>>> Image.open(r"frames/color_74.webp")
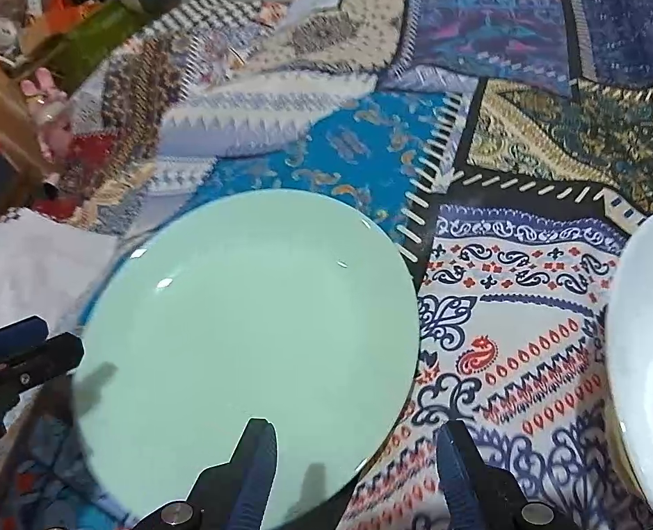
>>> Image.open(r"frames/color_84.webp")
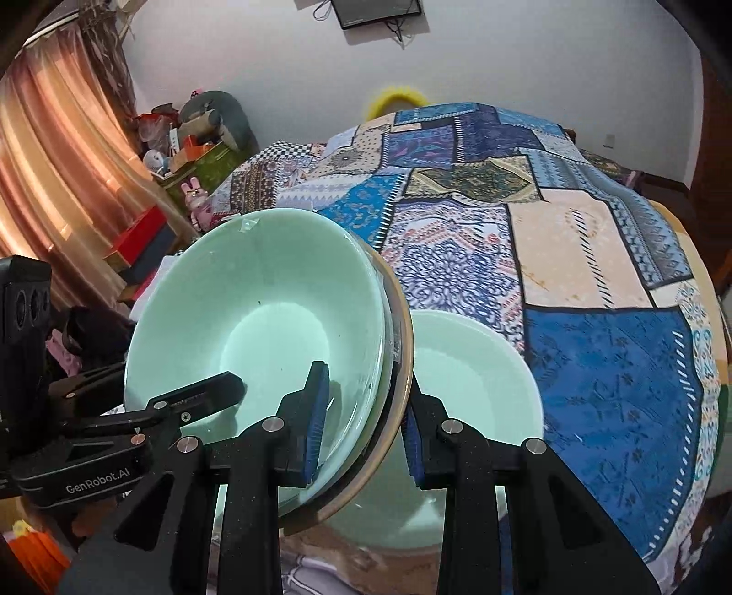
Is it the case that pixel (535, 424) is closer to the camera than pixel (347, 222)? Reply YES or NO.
YES
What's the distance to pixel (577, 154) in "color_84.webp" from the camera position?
about 441 millimeters
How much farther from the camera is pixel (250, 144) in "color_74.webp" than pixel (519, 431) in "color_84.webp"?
262 millimeters
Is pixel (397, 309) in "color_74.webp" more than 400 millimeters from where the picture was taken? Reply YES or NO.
NO
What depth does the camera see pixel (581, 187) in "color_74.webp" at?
about 201 millimeters
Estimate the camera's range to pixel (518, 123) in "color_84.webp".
about 533 millimeters
